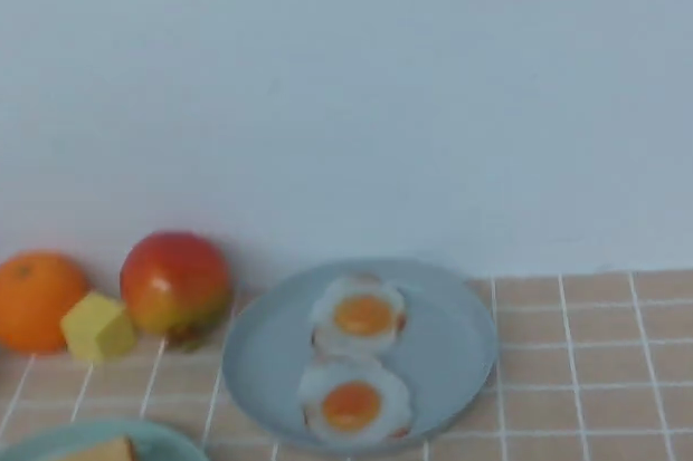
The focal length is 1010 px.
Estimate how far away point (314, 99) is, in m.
0.666
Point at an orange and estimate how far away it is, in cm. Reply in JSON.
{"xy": [34, 288], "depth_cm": 72.4}
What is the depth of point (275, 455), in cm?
64.5
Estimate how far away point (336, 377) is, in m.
0.673
